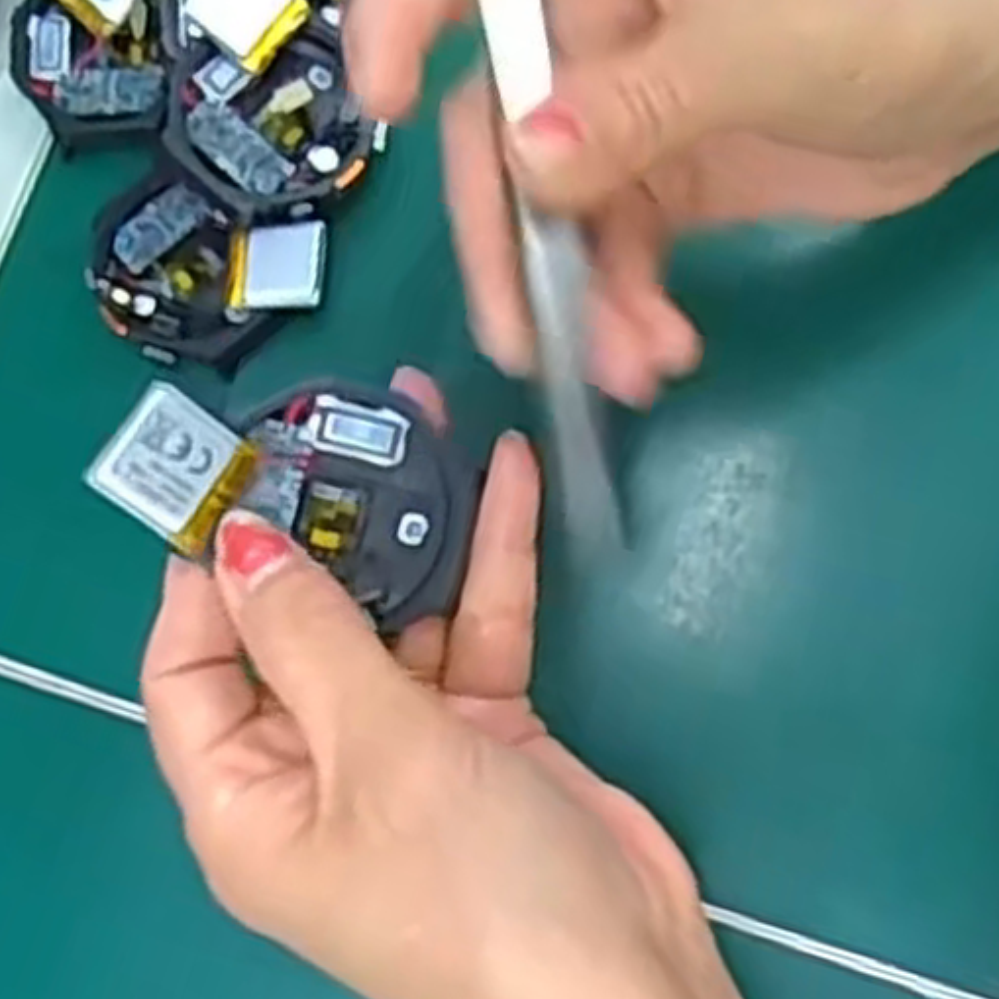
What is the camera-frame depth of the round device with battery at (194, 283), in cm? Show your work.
Opposite edges: (95, 231), (322, 302)
Actual span across the line of sight ≈ 5.7 cm
Span in the image = √((322 - 95)² + (302 - 231)²) = 238 px
Focal length ≈ 1430 px
Distance from the camera = focal length × actual span / span in the image = 1430 × 5.7 / 238 = 34.2 cm
